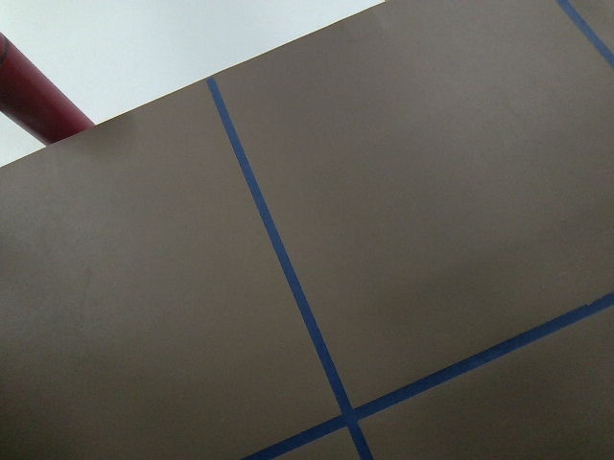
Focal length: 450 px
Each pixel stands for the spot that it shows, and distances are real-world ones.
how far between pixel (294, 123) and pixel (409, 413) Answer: 0.313 m
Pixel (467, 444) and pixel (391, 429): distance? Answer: 0.062 m
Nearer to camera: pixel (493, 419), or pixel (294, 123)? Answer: pixel (493, 419)
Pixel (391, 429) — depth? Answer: 0.380 m
